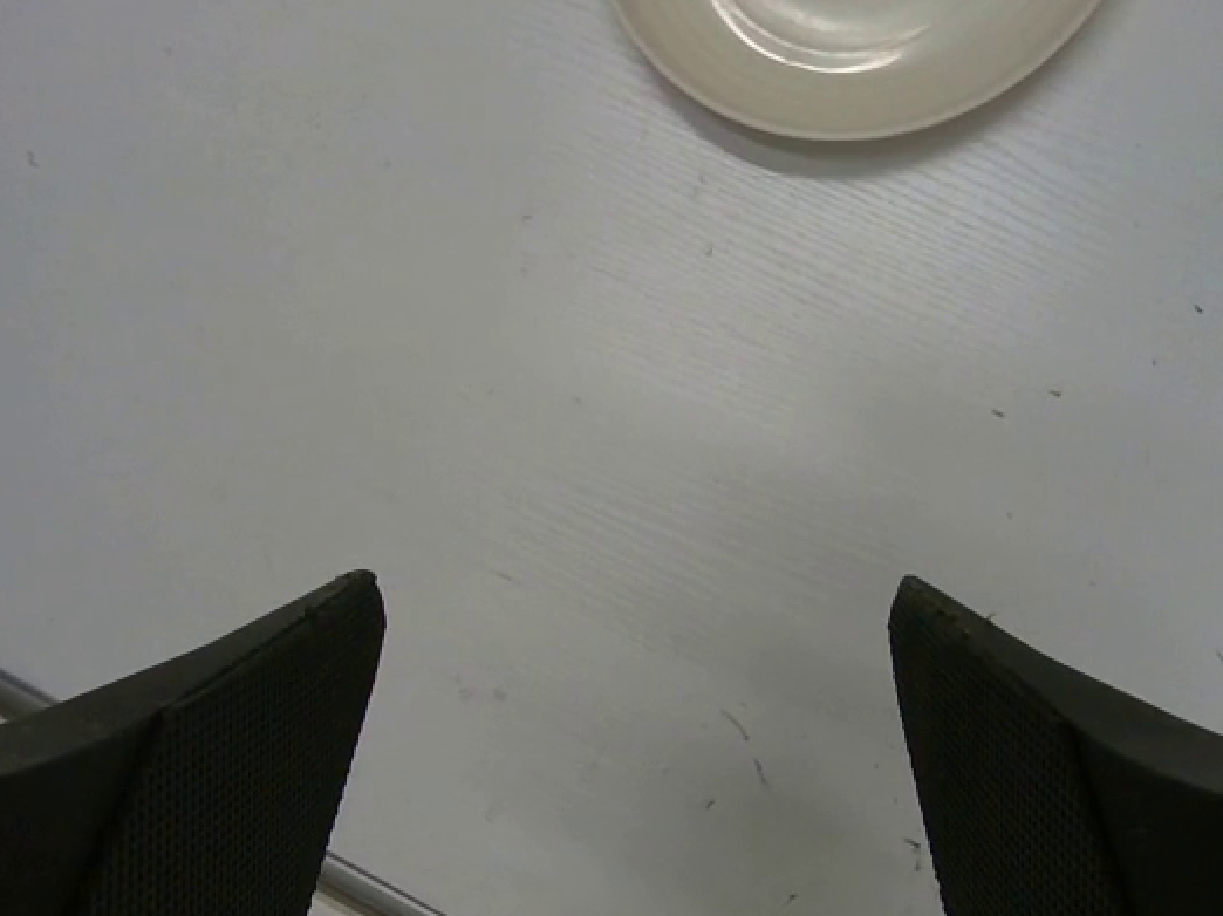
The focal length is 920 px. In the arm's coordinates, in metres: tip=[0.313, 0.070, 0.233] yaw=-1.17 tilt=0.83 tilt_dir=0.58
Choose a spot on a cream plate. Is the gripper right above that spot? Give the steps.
Cream plate: at (809, 26)
Where the gripper would land: (764, 495)
Gap right in the picture ≈ 0.016 m
Gap up in the picture ≈ 0.179 m
Picture right, in the arm's axes = (cos(yaw), sin(yaw)) = (cos(-1.17), sin(-1.17)) = (0.390, -0.921)
Picture up, in the arm's axes = (-sin(yaw), cos(yaw)) = (0.921, 0.390)
Move = gap right × picture right + gap up × picture up = 0.016 × (0.390, -0.921) + 0.179 × (0.921, 0.390) = (0.171, 0.055) m
Target = tip + move = (0.313, 0.070) + (0.171, 0.055) = (0.484, 0.125) m
Distance to move = √(0.171² + 0.055²) = 0.180 m
Lined up (within 0.02 m)? 0.180 ≥ 0.02, so no
